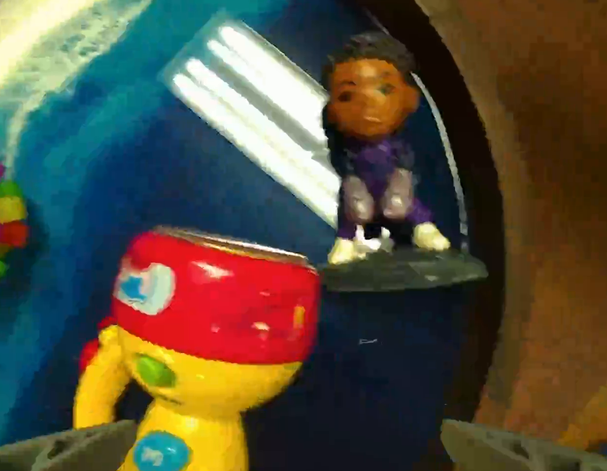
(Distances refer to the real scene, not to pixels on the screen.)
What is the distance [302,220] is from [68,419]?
0.15 meters

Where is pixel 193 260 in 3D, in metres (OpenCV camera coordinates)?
(-0.034, 0.007, 0.148)

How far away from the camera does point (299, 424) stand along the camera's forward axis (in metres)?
0.22

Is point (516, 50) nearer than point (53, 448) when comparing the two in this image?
No

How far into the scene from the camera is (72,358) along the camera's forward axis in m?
0.22

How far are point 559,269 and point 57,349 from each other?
0.26 metres

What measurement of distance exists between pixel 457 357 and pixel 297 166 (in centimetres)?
11.9

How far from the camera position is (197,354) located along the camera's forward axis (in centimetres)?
14.5

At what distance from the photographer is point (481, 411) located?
0.600 ft

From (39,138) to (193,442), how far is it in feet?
0.57

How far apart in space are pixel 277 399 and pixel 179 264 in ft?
0.34

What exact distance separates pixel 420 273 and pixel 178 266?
93 millimetres

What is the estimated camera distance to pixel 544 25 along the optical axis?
0.25 m

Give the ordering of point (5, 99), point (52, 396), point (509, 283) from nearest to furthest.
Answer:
point (509, 283)
point (52, 396)
point (5, 99)

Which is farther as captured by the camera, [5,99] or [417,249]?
[5,99]

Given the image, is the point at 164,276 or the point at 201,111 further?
the point at 201,111

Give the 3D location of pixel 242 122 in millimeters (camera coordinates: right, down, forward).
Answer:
(-29, -56, 237)

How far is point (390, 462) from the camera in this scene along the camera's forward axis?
0.698 feet

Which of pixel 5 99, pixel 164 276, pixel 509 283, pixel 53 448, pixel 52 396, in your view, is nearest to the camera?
pixel 53 448

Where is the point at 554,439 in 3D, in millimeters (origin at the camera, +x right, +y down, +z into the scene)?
(129, 101, 223)

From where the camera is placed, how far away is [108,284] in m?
0.23

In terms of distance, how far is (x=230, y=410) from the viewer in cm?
16.5

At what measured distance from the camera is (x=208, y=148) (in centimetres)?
23.5
